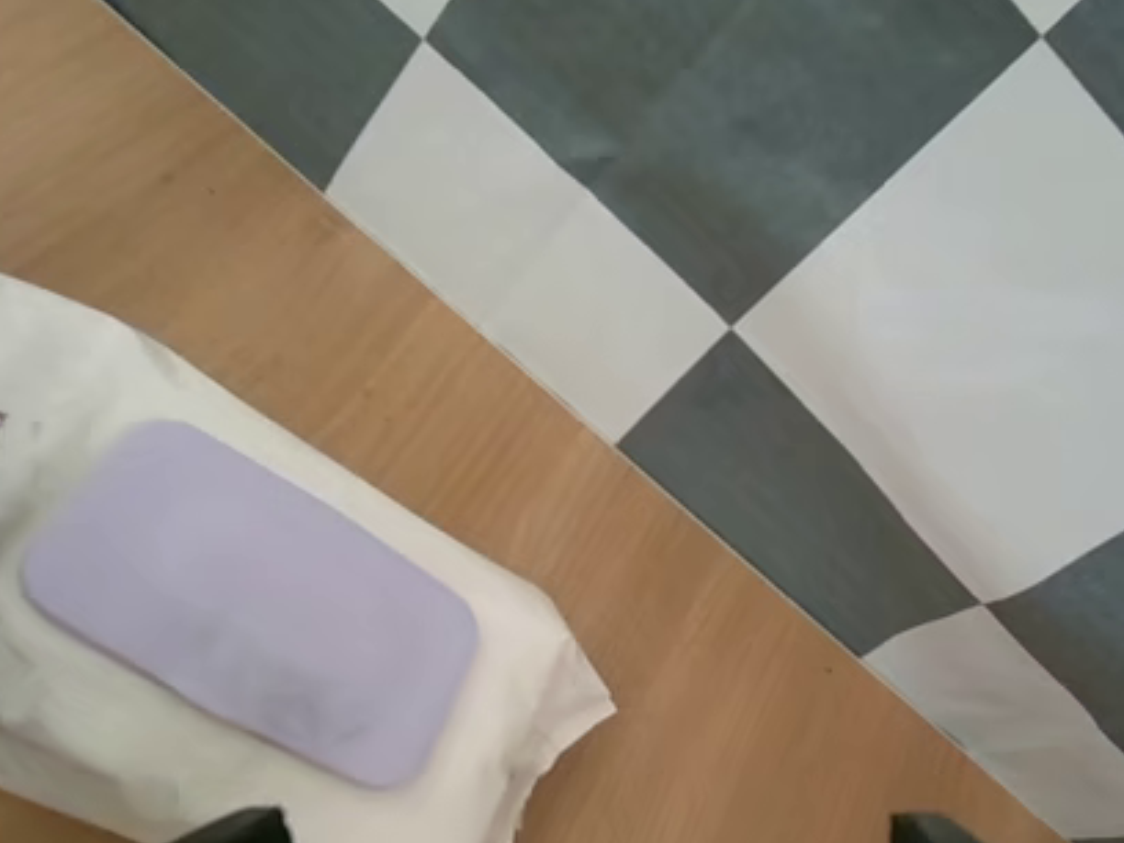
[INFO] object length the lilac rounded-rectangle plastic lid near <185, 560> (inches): 4
